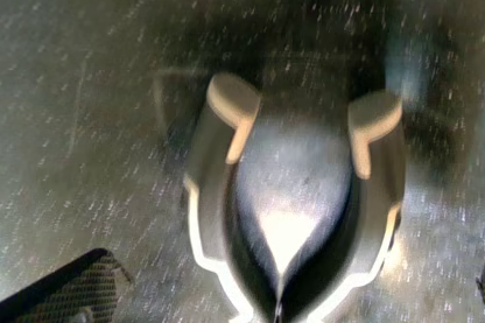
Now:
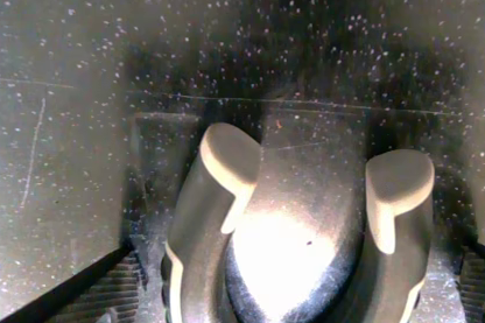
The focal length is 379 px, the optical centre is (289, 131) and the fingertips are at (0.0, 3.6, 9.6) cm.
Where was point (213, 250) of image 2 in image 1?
[222, 176]
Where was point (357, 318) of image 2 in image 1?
[349, 242]
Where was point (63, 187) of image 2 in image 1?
[101, 136]
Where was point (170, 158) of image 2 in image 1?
[186, 106]
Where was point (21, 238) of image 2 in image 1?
[68, 183]
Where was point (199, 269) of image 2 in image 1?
[213, 197]
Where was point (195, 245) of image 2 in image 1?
[207, 173]
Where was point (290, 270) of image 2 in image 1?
[292, 206]
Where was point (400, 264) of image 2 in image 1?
[379, 186]
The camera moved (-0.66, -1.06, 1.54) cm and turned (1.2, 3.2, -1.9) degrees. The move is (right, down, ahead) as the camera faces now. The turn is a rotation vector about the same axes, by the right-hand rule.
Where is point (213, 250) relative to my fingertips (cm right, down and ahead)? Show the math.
In image 1: (222, 176)
Lens distortion: small
With the camera's turn undone = (222, 176) rotated by (-1.2, -3.2, 1.9) degrees = (198, 182)
Disparity in y = 182 - 250 = -68 px
Pixels from centre = 182 - 131 = 51 px
Depth = (focal length * move down - pixels from centre * move ahead) / disparity = (379 * (-1.06) - 51 * 1.54) / (-68) = (-401.74 - 78.54) / (-68) = -480.28 / (-68) = 7.1 cm
Right of the camera = (x - centre x) * depth / focal length = (213 - 289) * 7.1 / 379 = -1.4 cm
Down from the camera = (y - centre y) * depth / focal length = (250 - 131) * 7.1 / 379 = 2.2 cm
From the fingertips = (right, down, depth) - fingertips = (-1.4, 2.2, 7.1) - (0.0, 3.6, 9.6) = (-1.4, -1.4, -2.5) cm
Between the fingers? no
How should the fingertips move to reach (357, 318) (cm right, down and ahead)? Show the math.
In image 1: (349, 242)
Lens distortion: small
With the camera's turn undone = (349, 242) rotated by (-1.2, -3.2, 1.9) degrees = (324, 251)
Disparity in y = 251 - 318 = -67 px
Pixels from centre = 251 - 131 = 120 px
Depth = (focal length * move down - pixels from centre * move ahead) / disparity = (379 * (-1.06) - 120 * 1.54) / (-67) = (-401.74 - 184.8) / (-67) = -586.54 / (-67) = 8.8 cm
Right of the camera = (x - centre x) * depth / focal length = (357 - 289) * 8.8 / 379 = 1.6 cm
Down from the camera = (y - centre y) * depth / focal length = (318 - 131) * 8.8 / 379 = 4.3 cm
From the fingertips = (right, down, depth) - fingertips = (1.6, 4.3, 8.8) - (0.0, 3.6, 9.6) = (1.6, 0.7, -0.8) cm
Between the fingers? yes
